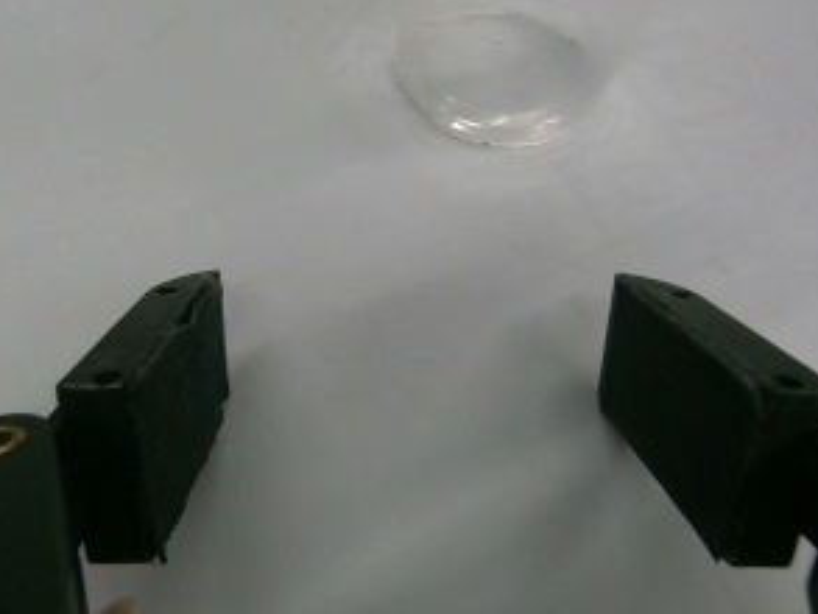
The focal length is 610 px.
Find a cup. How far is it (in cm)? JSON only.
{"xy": [520, 15], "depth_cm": 16.0}
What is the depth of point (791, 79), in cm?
14.9
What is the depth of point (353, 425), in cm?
10.5
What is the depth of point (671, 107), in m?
0.144
